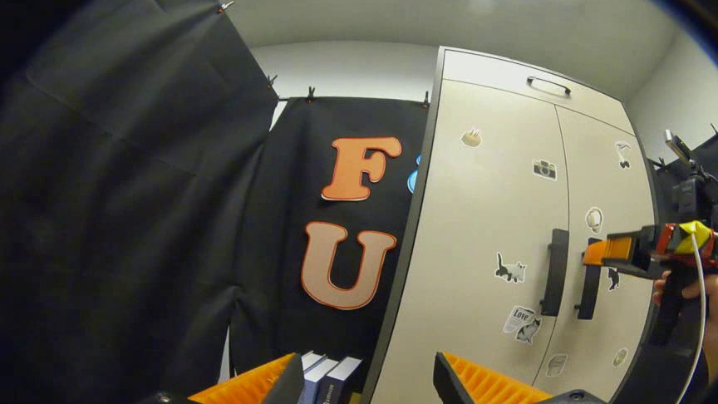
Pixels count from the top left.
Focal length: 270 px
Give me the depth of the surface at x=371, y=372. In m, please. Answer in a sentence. Looking through the camera, the surface at x=371, y=372 is about 0.324 m away.
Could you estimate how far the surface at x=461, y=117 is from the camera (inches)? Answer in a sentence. From the lens, the surface at x=461, y=117 is about 18.0 in away.
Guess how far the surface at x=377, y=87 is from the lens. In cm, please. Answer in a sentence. The surface at x=377, y=87 appears at a camera distance of 159.7 cm.
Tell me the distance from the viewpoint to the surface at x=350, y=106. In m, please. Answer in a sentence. From where the picture was taken, the surface at x=350, y=106 is about 1.165 m away.
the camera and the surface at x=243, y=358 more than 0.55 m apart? Yes.
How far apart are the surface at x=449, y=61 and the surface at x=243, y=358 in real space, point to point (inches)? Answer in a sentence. The distance separating the surface at x=449, y=61 and the surface at x=243, y=358 is roughly 52.3 in.
